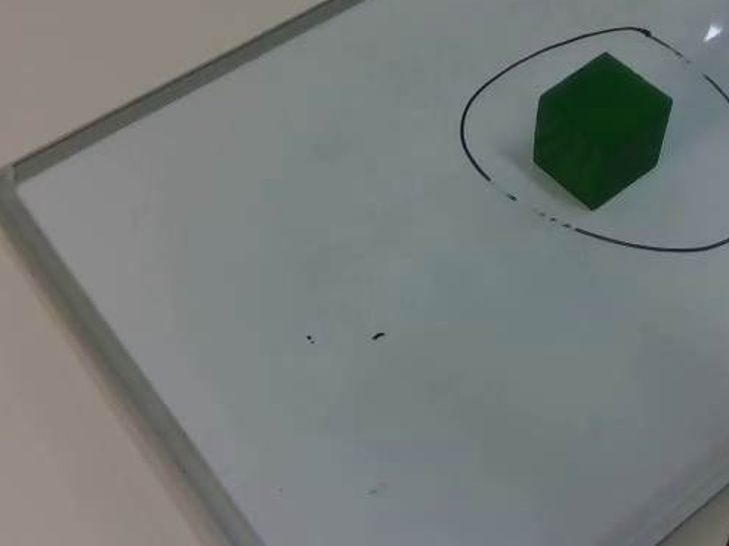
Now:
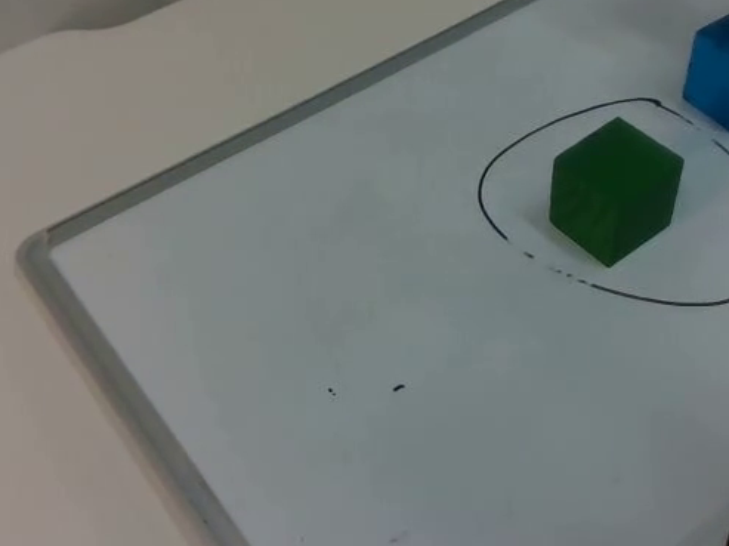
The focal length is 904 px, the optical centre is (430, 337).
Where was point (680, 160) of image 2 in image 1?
[669, 100]
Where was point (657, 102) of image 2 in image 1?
[646, 32]
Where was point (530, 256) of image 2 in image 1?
[512, 199]
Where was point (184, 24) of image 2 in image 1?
out of view
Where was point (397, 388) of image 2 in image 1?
[376, 336]
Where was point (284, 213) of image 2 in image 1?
[260, 149]
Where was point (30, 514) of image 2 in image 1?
[6, 463]
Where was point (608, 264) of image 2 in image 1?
[592, 207]
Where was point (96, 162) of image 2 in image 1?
[63, 91]
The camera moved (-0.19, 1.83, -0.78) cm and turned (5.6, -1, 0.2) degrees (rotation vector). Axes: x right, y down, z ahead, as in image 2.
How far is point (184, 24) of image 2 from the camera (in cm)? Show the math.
Same point in image 1: out of view, so can't triangulate
Depth ≈ 68.9 cm
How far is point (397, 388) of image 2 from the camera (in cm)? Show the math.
Same point in image 1: (376, 336)
Lens distortion: small
Corrected for the turn = (376, 336) rotated by (-5.6, 1, -0.2) degrees = (392, 425)
Shift in y = 425 − 388 = 37 px
Pixels from centre = 425 − 337 = 88 px
Depth = (focal length × move down − pixels from centre × move ahead) ÷ shift = (904 × 1.83 − 88 × (-0.78)) ÷ 37 = (1654.32 − (-68.64)) ÷ 37 = 1722.96 ÷ 37 = 46.6 cm
